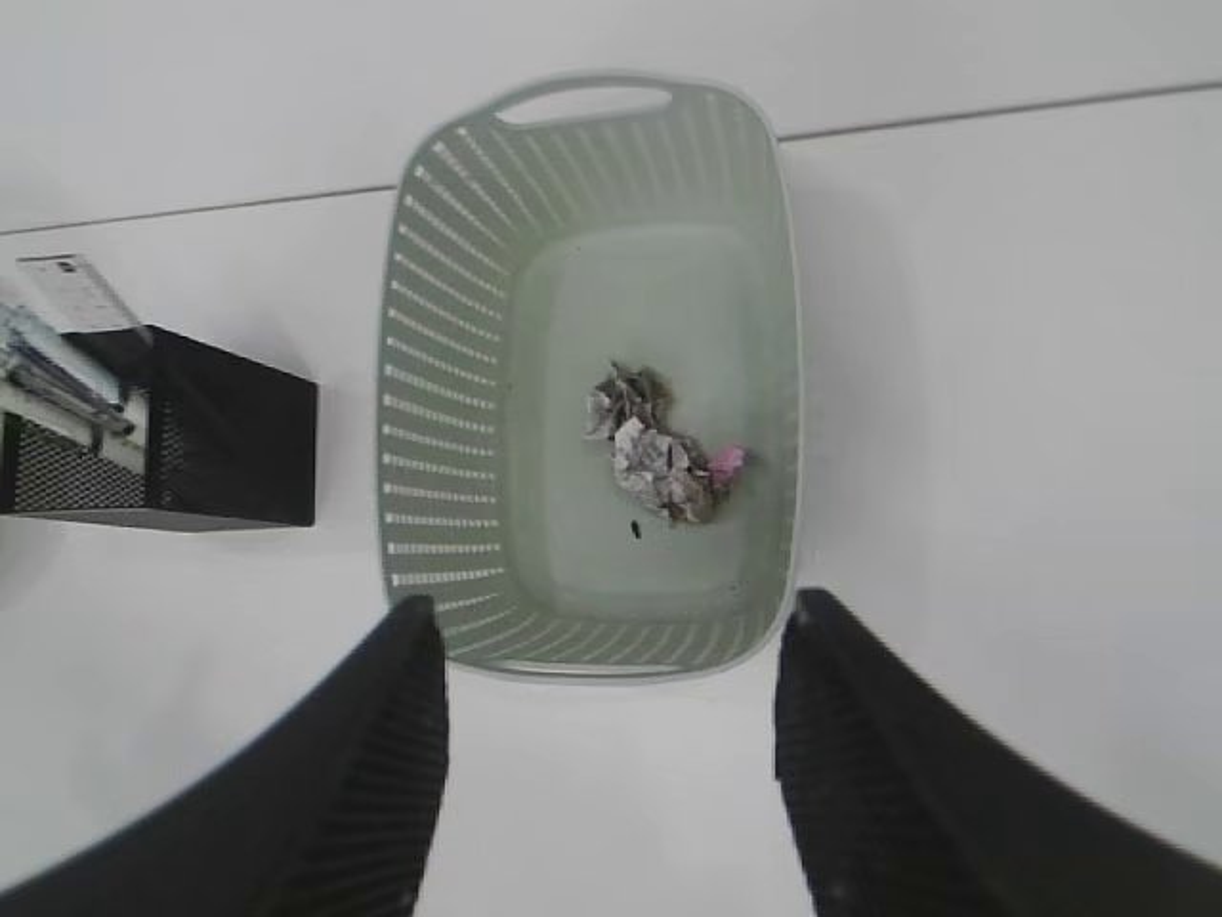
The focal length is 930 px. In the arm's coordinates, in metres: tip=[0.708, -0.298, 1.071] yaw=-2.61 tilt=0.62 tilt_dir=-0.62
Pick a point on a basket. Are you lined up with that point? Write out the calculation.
Basket: at (562, 247)
Where the gripper would land, going straight down: (774, 569)
Error right in the image ≈ -0.097 m
Error up in the image ≈ 0.147 m
Image right, in the arm's axes = (cos(yaw), sin(yaw)) = (cos(-2.61), sin(-2.61)) = (-0.862, -0.507)
Image up, in the arm's axes = (-sin(yaw), cos(yaw)) = (0.507, -0.862)
Move = error right · image right + error up · image up = -0.097 · (-0.862, -0.507) + 0.147 · (0.507, -0.862) = (0.158, -0.078) m
Target = tip + move = (0.708, -0.298) + (0.158, -0.078) = (0.866, -0.376) m
Length of the move = √(0.158² + (-0.078)²) = 0.176 m
Lined up (within 0.02 m)? 0.176 ≥ 0.02, so no
